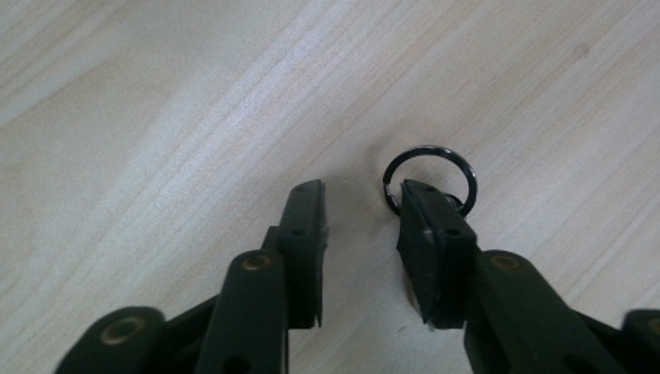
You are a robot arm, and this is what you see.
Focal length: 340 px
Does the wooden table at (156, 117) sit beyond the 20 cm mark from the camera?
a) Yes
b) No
b
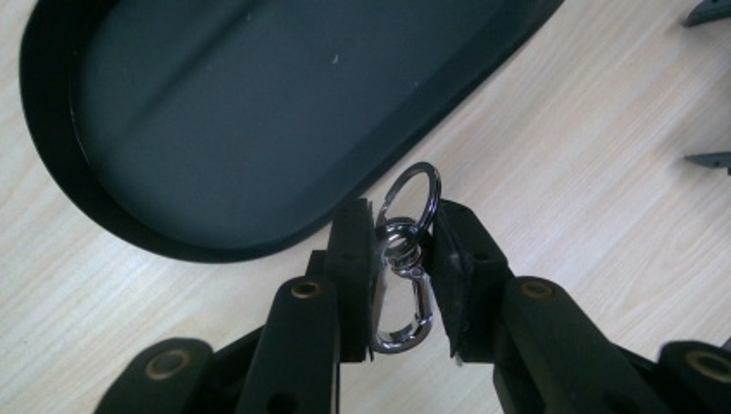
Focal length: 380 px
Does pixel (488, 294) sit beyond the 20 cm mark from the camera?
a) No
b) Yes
a
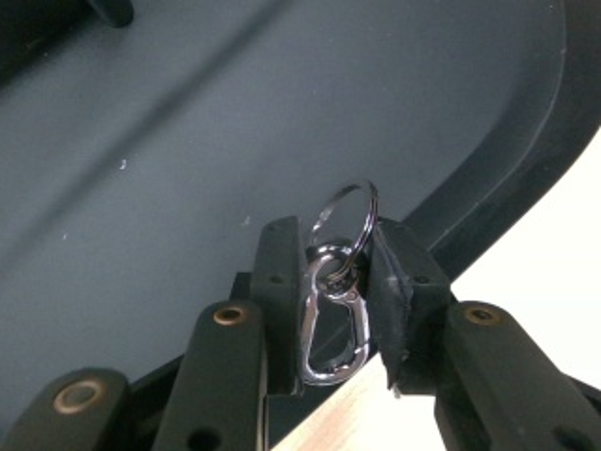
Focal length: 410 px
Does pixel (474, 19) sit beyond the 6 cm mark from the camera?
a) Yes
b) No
a
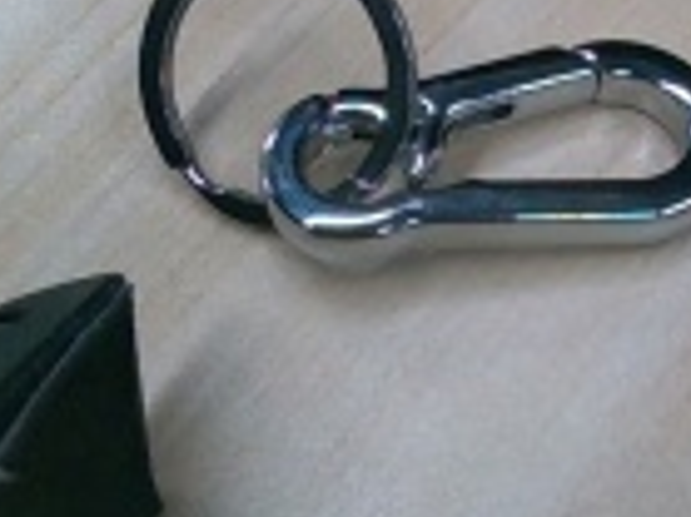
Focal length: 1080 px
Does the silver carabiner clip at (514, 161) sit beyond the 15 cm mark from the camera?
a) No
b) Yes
a
